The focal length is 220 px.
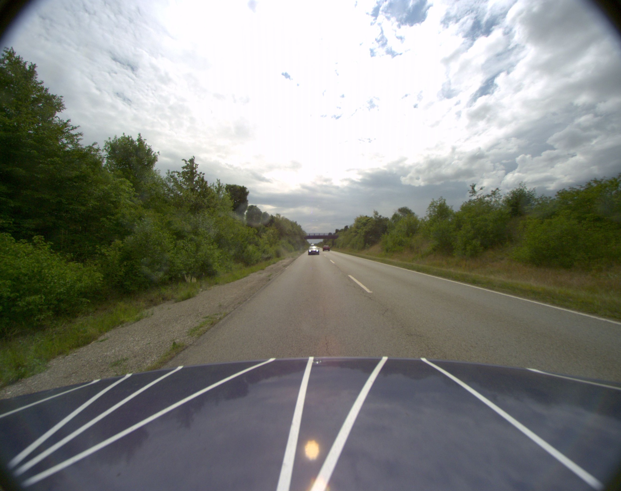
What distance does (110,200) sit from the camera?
8177 mm

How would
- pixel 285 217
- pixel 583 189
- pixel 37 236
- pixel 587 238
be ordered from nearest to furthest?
1. pixel 37 236
2. pixel 587 238
3. pixel 583 189
4. pixel 285 217

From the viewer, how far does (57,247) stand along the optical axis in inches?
283

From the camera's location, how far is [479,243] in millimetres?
13696

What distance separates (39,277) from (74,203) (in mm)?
4908

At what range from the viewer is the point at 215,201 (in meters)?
21.2

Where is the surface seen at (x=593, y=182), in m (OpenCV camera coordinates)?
(13.73, -3.17, 10.61)

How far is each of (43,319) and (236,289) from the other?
5377 mm

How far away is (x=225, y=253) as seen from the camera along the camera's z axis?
14.3m

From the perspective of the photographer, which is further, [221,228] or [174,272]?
[221,228]

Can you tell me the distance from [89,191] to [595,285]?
1721 cm

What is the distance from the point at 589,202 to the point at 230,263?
1895cm

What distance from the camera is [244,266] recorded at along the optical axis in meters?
18.0

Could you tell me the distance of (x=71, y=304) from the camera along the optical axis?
5.19m

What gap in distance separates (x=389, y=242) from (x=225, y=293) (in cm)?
2427

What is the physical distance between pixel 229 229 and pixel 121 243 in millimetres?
8354

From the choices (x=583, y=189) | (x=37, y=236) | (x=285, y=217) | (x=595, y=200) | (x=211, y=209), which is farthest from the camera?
(x=285, y=217)

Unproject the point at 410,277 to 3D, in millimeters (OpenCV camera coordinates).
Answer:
(4808, 1450, 10655)

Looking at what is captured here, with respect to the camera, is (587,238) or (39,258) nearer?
(39,258)

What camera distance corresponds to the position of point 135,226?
7.81 metres

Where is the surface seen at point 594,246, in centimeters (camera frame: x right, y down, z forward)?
(1115, -5, 860)

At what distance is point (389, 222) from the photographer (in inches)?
1607

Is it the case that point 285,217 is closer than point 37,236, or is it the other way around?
point 37,236
